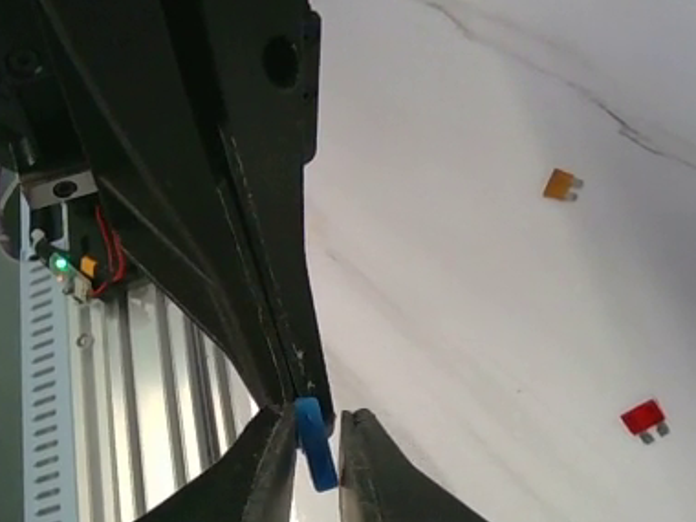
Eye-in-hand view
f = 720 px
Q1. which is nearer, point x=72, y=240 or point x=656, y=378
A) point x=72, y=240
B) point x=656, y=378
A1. B

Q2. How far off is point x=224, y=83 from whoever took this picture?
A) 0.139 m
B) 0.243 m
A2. A

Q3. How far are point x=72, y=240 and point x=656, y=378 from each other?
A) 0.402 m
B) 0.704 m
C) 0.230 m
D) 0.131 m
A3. A

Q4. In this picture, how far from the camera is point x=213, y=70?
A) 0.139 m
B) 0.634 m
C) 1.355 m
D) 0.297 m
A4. A

